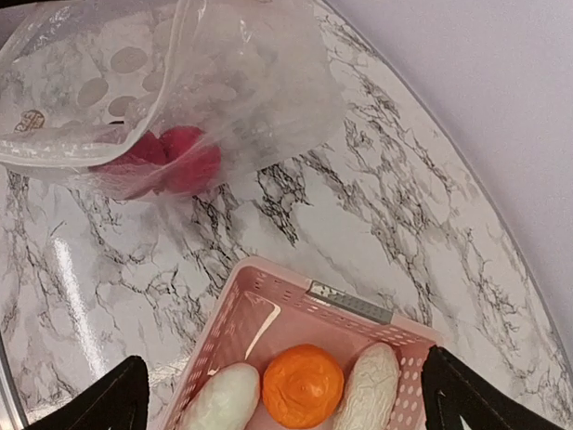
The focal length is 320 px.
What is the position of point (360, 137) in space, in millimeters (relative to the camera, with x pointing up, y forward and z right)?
(110, 444, 107)

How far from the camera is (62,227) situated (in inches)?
12.82

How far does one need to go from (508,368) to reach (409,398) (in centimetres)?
21.2

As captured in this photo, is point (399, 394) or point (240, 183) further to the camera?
point (240, 183)

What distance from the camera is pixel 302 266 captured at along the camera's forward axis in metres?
0.36

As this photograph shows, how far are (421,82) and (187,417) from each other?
59.4 cm

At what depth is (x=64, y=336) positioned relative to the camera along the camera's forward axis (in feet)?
0.91

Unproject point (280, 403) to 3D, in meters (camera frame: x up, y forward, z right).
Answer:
(-0.165, 0.248, -0.004)

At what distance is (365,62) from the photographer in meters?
0.52

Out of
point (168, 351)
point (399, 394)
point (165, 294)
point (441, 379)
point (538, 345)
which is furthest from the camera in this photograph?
point (538, 345)

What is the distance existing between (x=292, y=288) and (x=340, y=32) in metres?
0.51

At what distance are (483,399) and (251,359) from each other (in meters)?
0.28

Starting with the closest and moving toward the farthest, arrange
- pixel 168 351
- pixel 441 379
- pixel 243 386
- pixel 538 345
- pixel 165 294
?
pixel 441 379
pixel 243 386
pixel 168 351
pixel 165 294
pixel 538 345

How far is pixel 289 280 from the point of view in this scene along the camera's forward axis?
0.26 meters

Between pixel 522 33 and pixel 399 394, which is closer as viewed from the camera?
pixel 399 394

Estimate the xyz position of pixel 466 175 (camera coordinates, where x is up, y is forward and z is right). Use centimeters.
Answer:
(6.2, 45.3, 28.6)

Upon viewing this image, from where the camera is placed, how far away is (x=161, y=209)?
1.170ft

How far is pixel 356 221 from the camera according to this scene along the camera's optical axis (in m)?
0.39

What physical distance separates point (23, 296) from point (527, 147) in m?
0.70

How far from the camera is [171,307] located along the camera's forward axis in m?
0.32

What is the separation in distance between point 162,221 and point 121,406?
0.971ft

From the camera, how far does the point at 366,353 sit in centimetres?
30.0

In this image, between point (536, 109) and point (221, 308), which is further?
point (536, 109)
